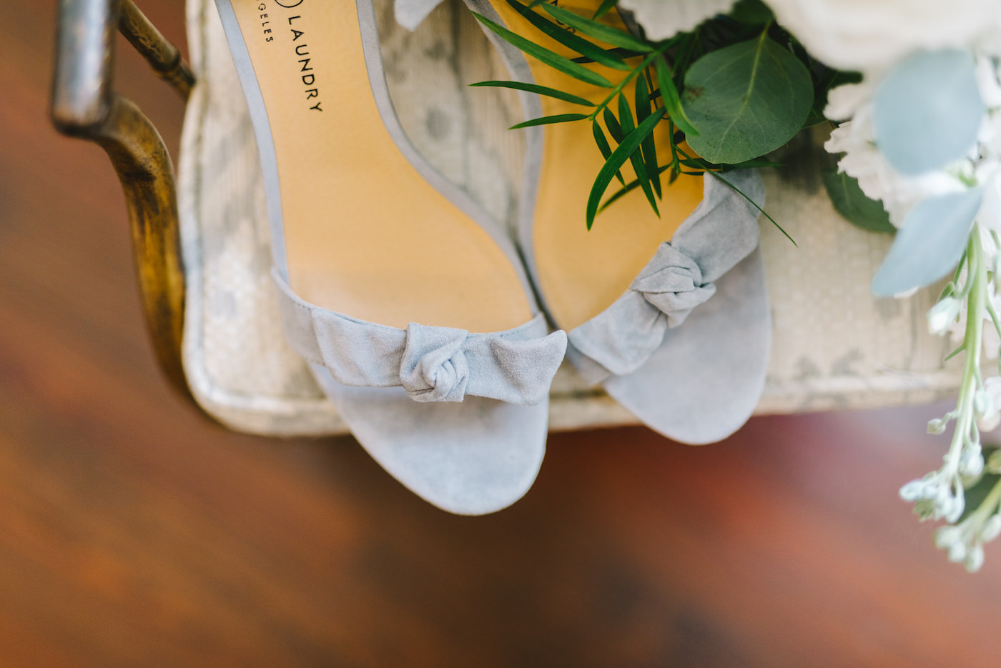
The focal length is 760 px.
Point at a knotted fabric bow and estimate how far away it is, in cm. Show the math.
Location: (425, 354)
Endpoints: (285, 334), (553, 374)
Span in pixels = √((553 - 285)² + (374 - 334)²) = 271 px
Actual span ≈ 10.3 cm
Depth = focal length · actual span / span in pixels = 760 · 10.3 / 271 = 28.9 cm
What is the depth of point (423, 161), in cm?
33.0
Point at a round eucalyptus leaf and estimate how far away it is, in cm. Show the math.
Location: (746, 100)
Endpoints: (688, 140), (802, 63)
Span in pixels = √((802 - 688)² + (140 - 63)²) = 138 px
Actual span ≈ 3.9 cm
Depth = focal length · actual span / span in pixels = 760 · 3.9 / 138 = 21.5 cm
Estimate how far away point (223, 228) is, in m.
0.319
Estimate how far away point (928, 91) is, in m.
0.167
